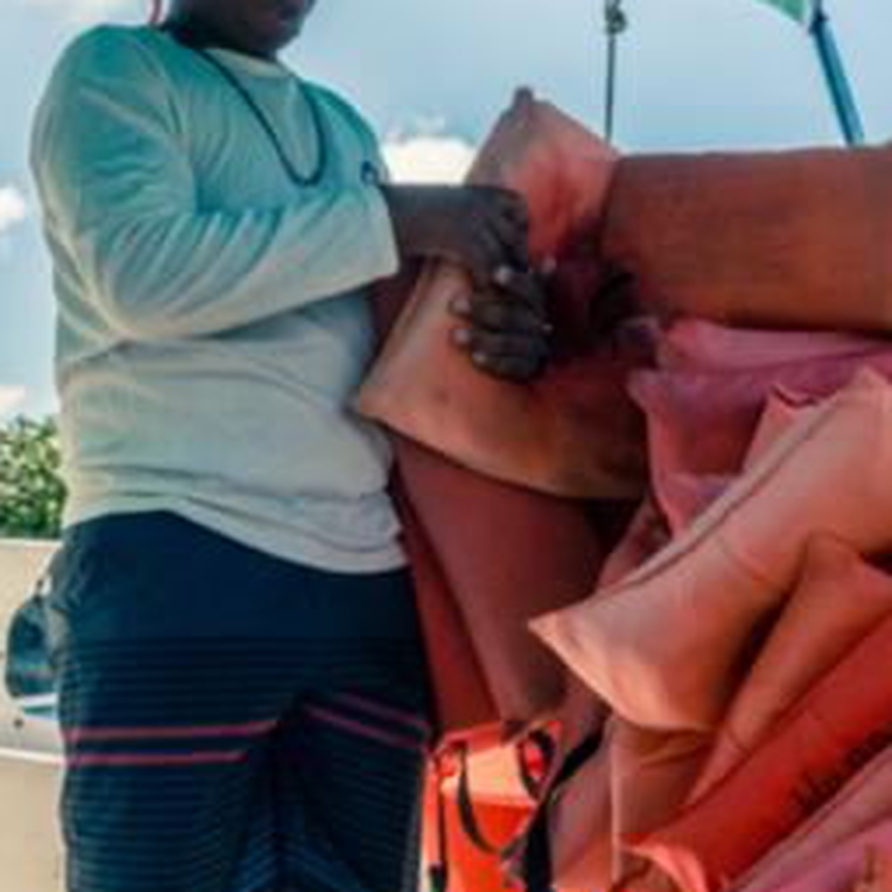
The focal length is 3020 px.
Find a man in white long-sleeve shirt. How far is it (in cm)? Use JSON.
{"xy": [236, 568], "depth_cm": 306.7}
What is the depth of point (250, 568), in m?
3.067
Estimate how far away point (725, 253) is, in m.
2.945
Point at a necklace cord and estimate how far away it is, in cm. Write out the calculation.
Location: (271, 127)
Opposite edges: (183, 40), (323, 176)
Apparent size = √((323 − 183)² + (176 − 40)²) = 195 px
Actual size ≈ 20.7 cm
Depth = focal length × actual size / apparent size = 3020 × 20.7 / 195 = 320.6 cm
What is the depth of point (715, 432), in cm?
272.9
